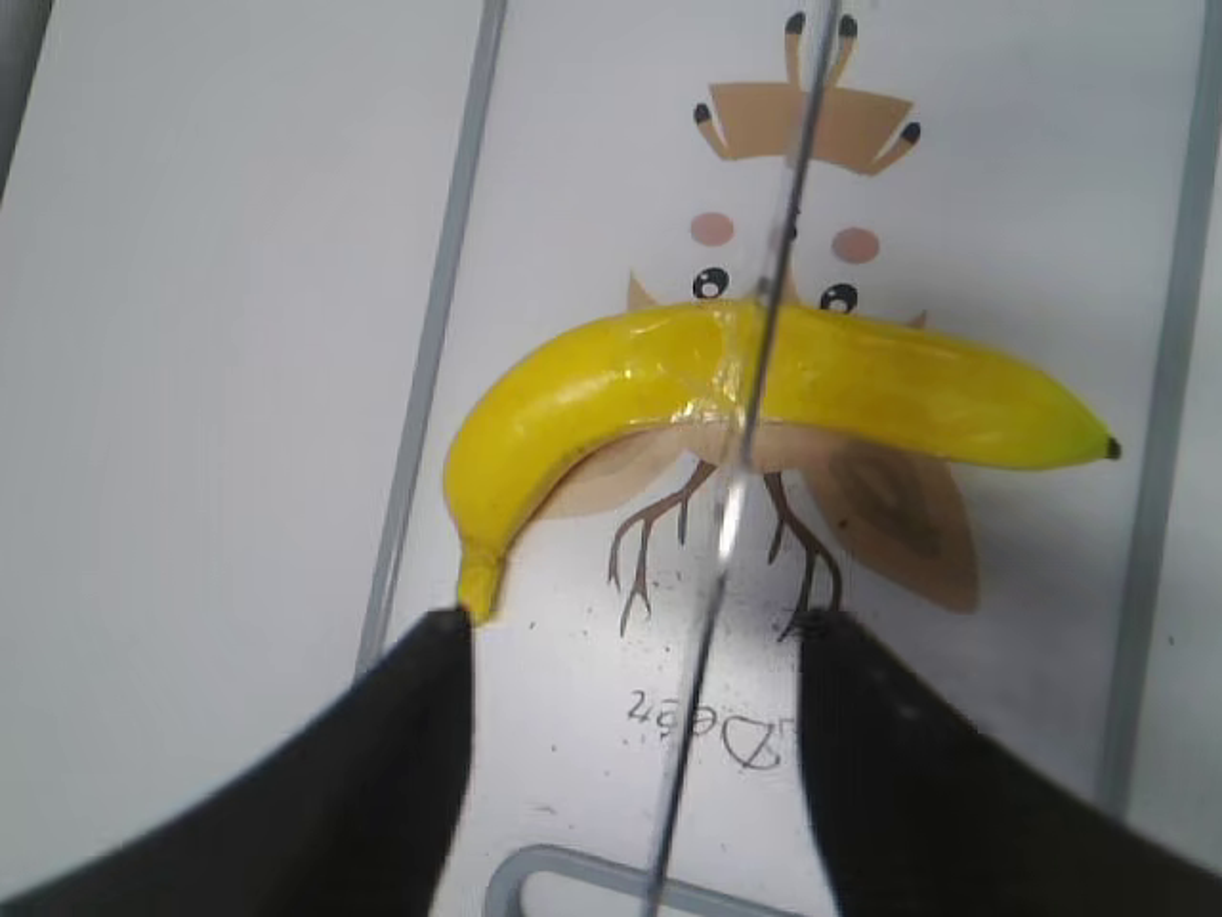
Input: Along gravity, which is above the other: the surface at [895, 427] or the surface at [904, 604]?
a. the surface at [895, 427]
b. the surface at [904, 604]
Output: a. the surface at [895, 427]
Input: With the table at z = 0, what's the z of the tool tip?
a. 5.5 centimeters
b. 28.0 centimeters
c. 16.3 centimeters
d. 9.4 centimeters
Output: c. 16.3 centimeters
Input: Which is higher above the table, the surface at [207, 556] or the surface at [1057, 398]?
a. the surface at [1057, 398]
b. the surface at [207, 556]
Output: a. the surface at [1057, 398]
